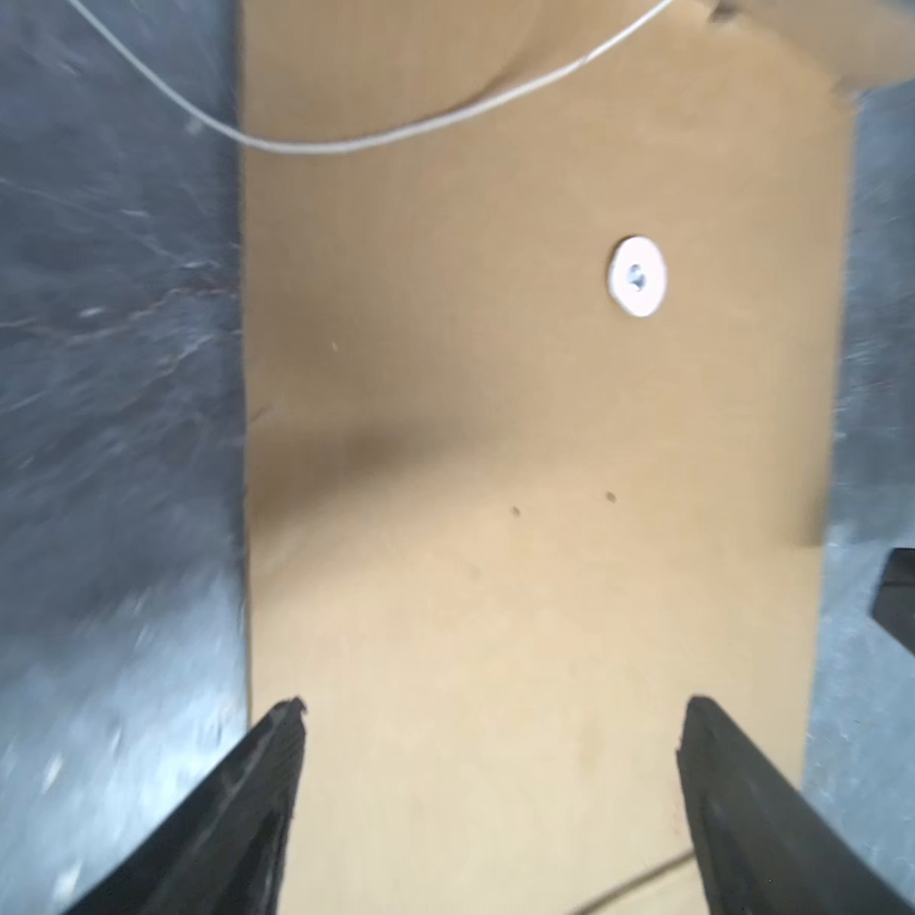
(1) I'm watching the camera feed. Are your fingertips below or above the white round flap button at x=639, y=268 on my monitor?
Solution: Below
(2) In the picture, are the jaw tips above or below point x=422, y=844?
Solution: Above
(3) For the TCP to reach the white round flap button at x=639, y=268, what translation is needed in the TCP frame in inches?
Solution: Right by 2.0 inches / up by 2.4 inches / forward by 4.6 inches
